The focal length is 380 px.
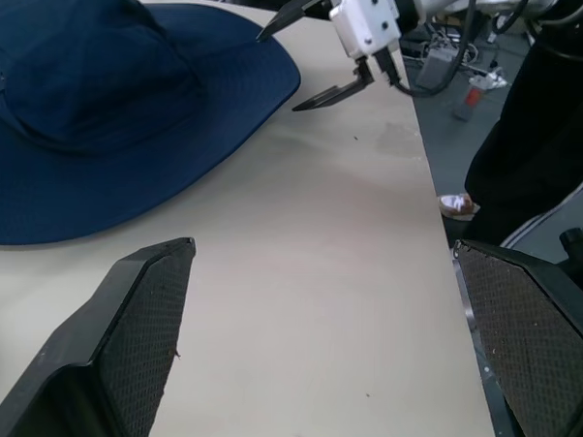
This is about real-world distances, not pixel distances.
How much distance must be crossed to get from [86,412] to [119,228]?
0.870 feet

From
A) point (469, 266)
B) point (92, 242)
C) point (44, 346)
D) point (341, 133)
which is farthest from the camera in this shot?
point (341, 133)

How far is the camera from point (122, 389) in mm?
63

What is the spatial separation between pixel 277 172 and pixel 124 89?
14.9 centimetres

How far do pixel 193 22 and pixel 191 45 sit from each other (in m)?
0.051

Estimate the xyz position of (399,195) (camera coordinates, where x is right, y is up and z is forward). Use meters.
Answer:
(0.103, 0.022, 0.367)

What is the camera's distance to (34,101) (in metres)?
0.292

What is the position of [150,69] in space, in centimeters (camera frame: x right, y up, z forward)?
(-12.2, 13.0, 33.0)

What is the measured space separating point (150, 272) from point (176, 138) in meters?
0.302

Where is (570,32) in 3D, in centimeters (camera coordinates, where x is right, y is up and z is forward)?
(26.9, 18.0, 36.5)

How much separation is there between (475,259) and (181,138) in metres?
0.313

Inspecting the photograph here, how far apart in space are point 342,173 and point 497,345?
0.300m

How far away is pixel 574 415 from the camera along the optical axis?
2.42 inches

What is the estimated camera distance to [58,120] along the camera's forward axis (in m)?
0.304

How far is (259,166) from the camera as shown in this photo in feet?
1.200

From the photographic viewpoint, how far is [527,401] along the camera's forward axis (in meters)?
0.073

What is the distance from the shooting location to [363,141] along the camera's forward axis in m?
0.410

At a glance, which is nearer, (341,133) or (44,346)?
(44,346)

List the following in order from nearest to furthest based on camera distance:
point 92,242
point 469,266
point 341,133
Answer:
point 469,266 → point 92,242 → point 341,133

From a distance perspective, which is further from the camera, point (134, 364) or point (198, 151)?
point (198, 151)

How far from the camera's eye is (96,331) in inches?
2.40

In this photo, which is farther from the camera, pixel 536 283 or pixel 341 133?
pixel 341 133

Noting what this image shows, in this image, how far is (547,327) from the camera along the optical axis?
0.224ft
